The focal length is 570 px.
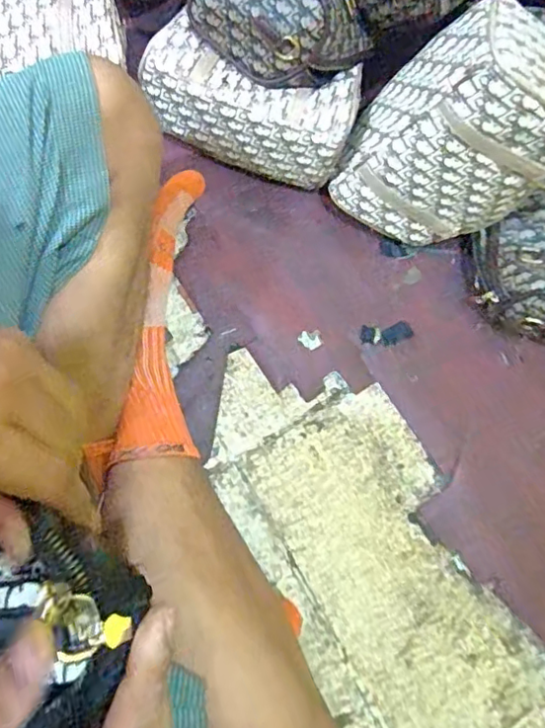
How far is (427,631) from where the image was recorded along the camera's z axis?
634mm

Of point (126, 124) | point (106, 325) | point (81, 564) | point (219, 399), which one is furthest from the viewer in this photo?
point (219, 399)

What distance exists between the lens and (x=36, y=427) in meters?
0.244

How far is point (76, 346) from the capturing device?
0.440m

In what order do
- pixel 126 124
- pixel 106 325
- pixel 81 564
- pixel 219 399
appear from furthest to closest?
pixel 219 399
pixel 106 325
pixel 126 124
pixel 81 564

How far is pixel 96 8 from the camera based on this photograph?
50.0cm

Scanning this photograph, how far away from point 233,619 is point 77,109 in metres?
0.373

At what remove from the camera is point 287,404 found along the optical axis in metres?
0.624

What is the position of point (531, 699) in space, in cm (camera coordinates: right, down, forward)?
(22.2, 28.4, 65.4)

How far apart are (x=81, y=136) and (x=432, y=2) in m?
0.354

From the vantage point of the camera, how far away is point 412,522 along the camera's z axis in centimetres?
64.5

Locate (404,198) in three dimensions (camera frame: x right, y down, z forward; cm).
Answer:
(13.1, -16.9, 58.0)

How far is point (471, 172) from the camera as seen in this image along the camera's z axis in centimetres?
53.0

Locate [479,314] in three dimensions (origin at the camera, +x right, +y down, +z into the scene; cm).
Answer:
(22.1, -6.3, 67.6)

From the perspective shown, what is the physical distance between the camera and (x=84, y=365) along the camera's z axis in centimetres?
45.2

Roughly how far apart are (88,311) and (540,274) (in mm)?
434

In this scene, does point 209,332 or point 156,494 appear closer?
point 156,494

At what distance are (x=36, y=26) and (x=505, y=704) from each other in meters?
0.778

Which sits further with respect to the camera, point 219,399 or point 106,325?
point 219,399

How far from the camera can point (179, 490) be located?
1.598 feet

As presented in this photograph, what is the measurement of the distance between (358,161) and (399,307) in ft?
0.560

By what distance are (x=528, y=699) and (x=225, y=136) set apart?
0.594 meters
